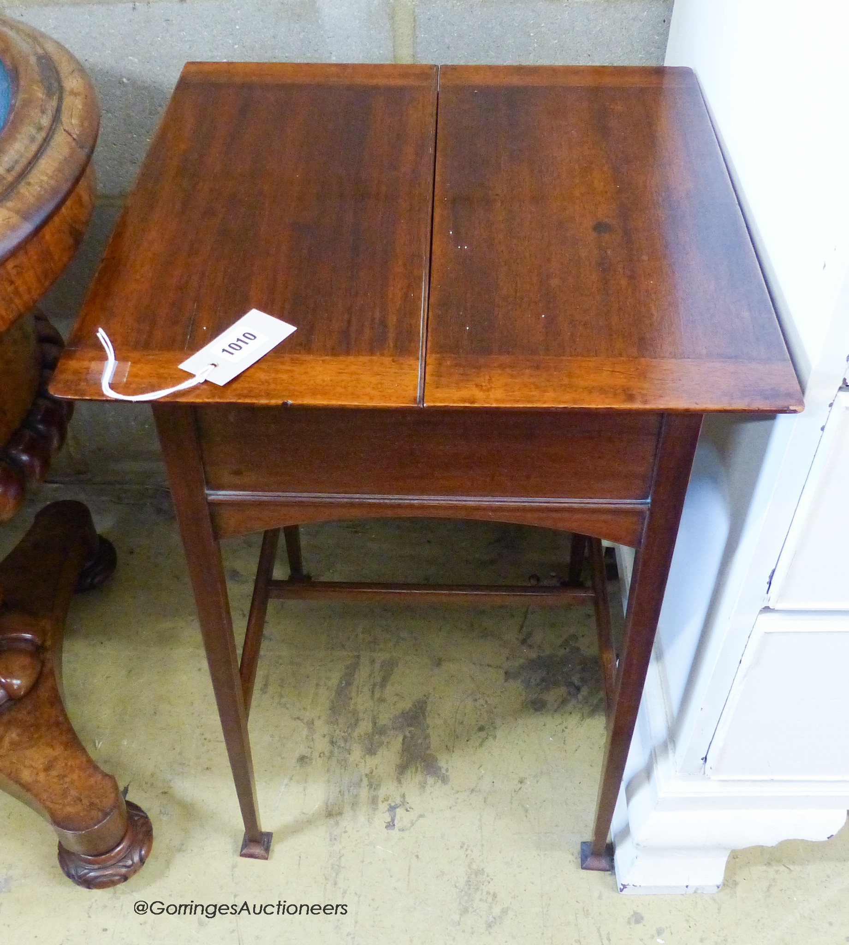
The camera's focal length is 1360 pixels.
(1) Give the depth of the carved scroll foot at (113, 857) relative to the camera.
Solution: 123 centimetres.
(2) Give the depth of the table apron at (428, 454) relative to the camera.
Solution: 90 centimetres.
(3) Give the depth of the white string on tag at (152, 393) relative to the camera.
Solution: 83 centimetres.
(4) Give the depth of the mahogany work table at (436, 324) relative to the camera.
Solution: 88 centimetres.
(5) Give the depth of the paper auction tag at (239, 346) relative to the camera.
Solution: 86 centimetres.
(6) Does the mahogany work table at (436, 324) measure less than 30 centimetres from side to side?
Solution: no
